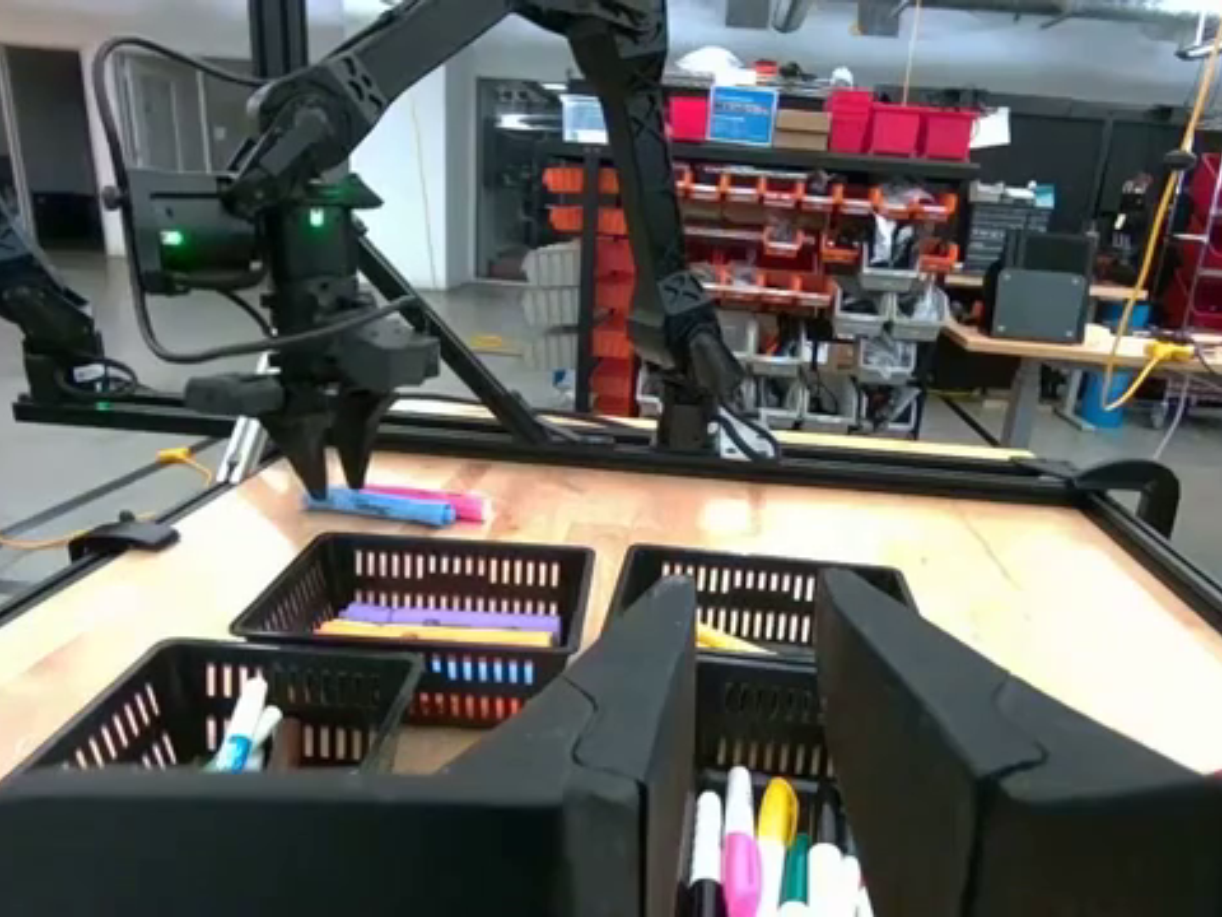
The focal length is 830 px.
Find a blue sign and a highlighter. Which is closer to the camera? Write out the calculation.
Blue sign: at (742, 103), depth ~ 198.7 cm
Highlighter: at (742, 857), depth ~ 30.1 cm
Depths: 30.1 < 198.7
Closer: highlighter
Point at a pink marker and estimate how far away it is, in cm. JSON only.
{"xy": [469, 505], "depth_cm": 63.0}
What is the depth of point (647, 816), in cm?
5.9
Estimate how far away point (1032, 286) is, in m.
2.048
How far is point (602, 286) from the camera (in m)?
2.486
